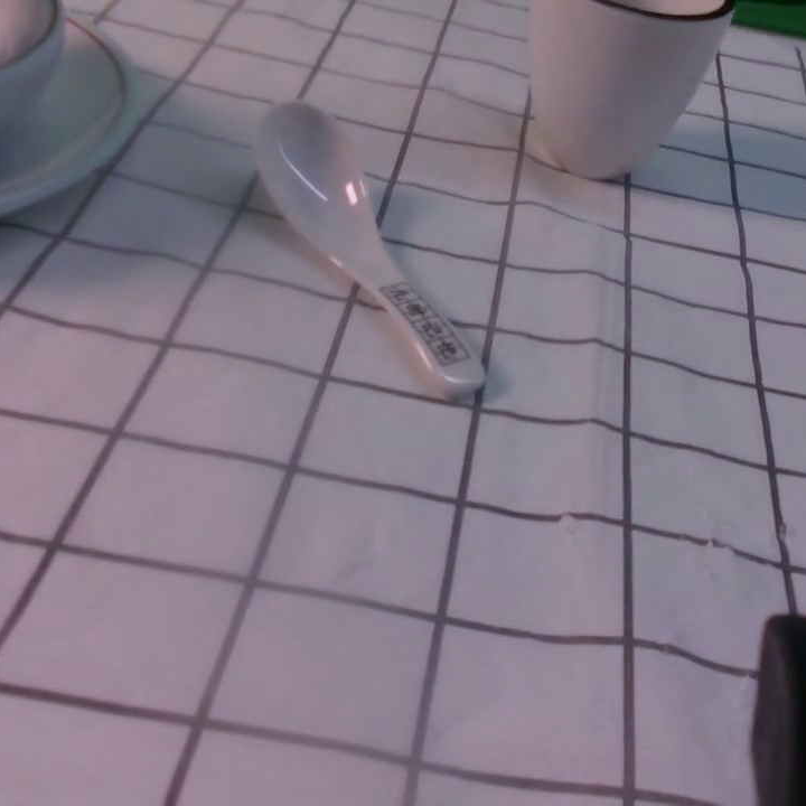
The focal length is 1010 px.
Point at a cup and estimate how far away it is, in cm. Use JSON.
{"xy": [622, 52], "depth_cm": 37.1}
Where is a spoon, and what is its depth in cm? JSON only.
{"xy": [309, 169], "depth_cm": 36.0}
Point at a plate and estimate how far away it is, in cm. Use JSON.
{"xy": [65, 138], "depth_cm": 35.8}
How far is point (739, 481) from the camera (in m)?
0.316
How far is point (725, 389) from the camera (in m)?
0.347
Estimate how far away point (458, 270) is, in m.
0.366
